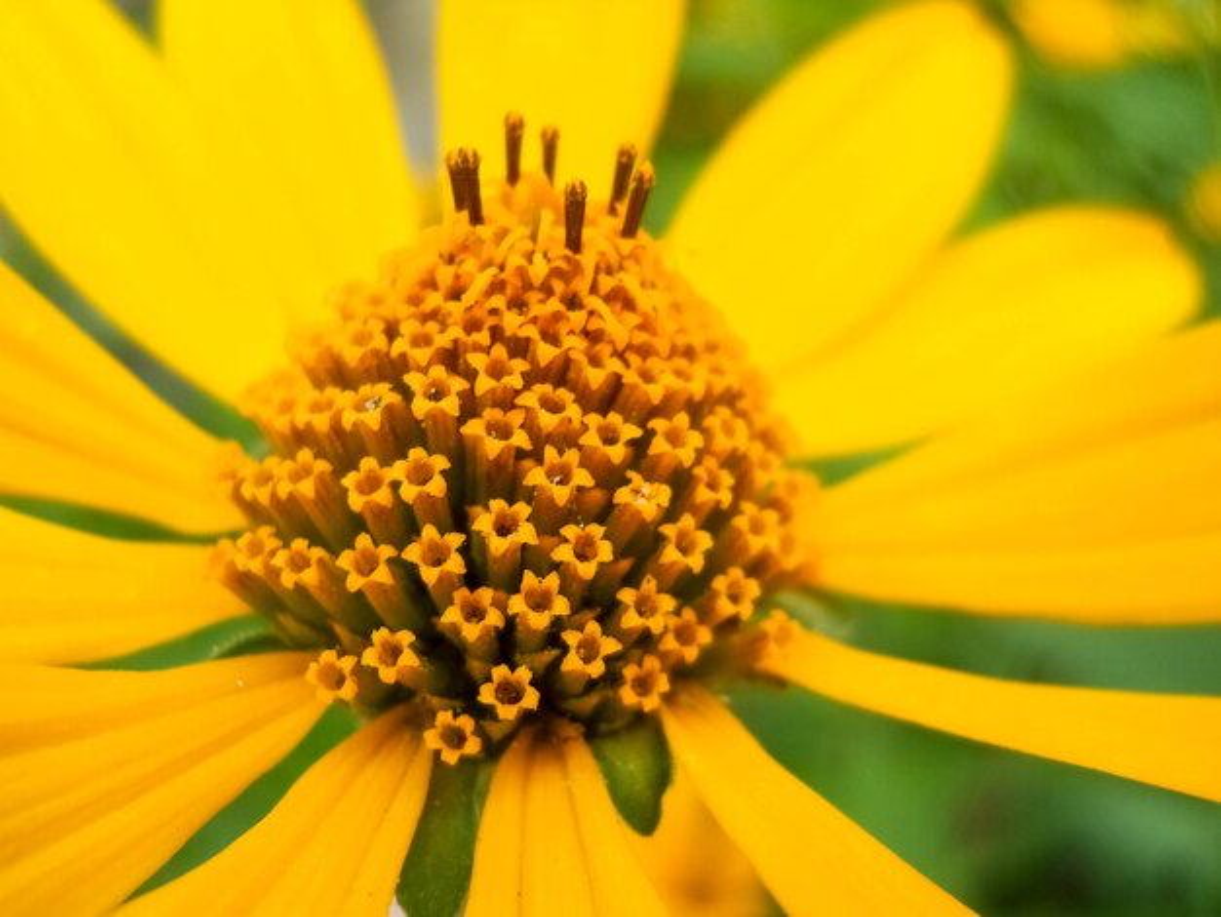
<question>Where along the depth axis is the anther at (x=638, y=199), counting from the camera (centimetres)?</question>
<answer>7.7</answer>
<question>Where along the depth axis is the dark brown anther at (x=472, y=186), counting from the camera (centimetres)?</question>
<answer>7.5</answer>
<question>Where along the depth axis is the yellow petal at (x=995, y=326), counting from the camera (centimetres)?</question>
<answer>8.5</answer>
